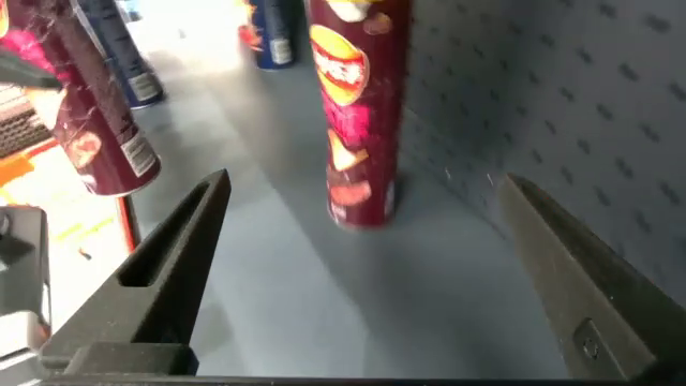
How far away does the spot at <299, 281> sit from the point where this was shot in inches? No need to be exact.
roughly 12 inches
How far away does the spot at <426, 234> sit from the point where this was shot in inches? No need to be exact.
roughly 13 inches
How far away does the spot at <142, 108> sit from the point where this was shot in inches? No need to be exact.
roughly 20 inches
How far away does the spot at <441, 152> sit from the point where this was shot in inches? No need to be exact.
roughly 14 inches
